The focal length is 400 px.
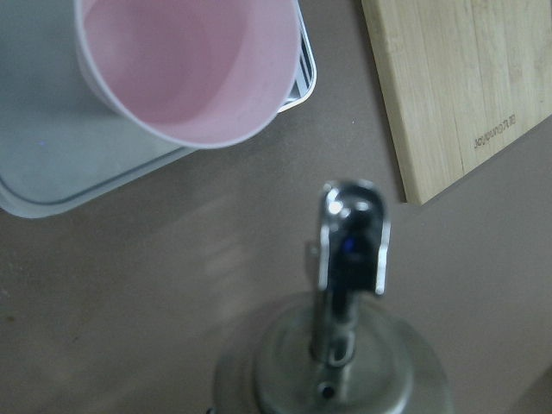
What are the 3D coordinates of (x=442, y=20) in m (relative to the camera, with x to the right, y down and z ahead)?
(0.139, -0.155, 0.333)

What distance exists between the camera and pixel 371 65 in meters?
0.324

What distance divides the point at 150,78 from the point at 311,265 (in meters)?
0.196

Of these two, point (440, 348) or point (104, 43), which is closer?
point (104, 43)

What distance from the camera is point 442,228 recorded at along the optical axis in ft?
1.349

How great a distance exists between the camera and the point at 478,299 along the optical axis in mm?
471

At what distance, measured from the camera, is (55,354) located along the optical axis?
0.240m

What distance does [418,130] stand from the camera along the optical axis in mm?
343

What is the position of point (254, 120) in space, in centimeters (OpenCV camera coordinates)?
(-0.8, -3.3, 15.2)

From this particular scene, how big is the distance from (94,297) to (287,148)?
0.539 feet

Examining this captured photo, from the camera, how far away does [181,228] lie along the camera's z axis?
26.7 cm

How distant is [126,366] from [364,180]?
9.10 inches

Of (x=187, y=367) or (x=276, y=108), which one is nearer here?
(x=276, y=108)

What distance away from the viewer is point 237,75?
0.579 feet

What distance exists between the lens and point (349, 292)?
0.175m

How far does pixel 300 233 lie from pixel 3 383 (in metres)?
0.214

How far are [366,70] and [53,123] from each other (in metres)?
0.233

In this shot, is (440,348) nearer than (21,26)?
No

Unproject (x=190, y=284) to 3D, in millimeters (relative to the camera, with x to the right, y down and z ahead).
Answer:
(-60, 55, 278)

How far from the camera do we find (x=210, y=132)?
0.156 m

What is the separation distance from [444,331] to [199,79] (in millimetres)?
394

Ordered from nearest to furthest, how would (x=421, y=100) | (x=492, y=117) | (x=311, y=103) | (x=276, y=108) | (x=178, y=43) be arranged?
(x=276, y=108) → (x=178, y=43) → (x=311, y=103) → (x=421, y=100) → (x=492, y=117)

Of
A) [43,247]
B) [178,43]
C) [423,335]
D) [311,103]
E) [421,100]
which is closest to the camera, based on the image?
[178,43]
